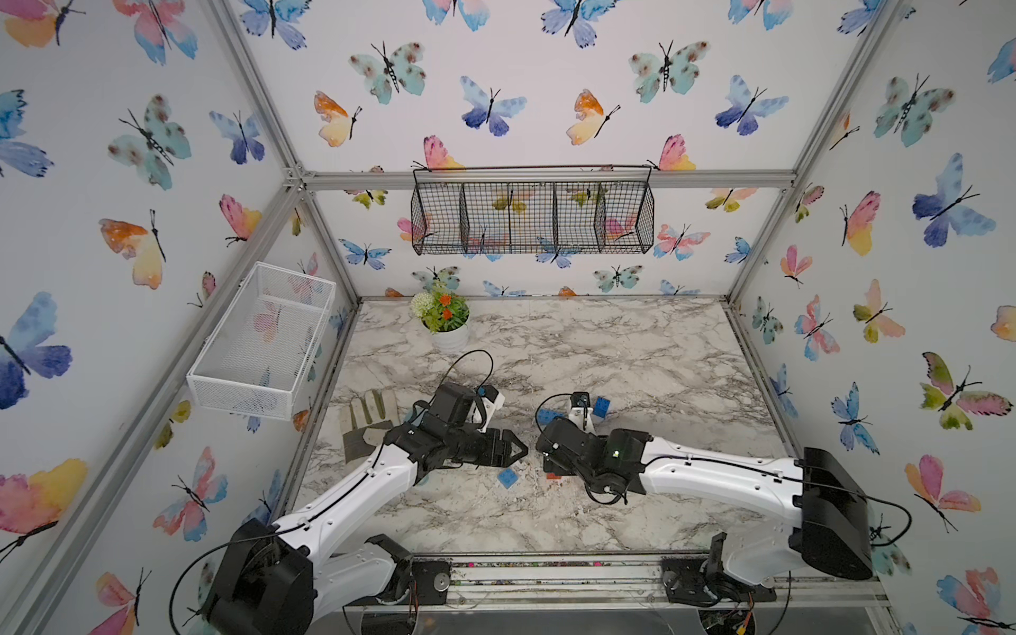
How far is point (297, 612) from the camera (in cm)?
41.3
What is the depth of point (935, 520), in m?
0.636
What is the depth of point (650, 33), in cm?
75.2
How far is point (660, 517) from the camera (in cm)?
83.1
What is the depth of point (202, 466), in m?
0.704
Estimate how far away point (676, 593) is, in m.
0.736
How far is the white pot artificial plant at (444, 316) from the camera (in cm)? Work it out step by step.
Edge pixels: (425, 330), (464, 303)
Real size ≈ 11.5 cm
Apparent size = √((464 − 425)² + (330 − 303)²) = 47 px
Focal length ≈ 400 px
Depth = focal length × real size ÷ apparent size = 400 × 11.5 ÷ 47 = 97.9 cm
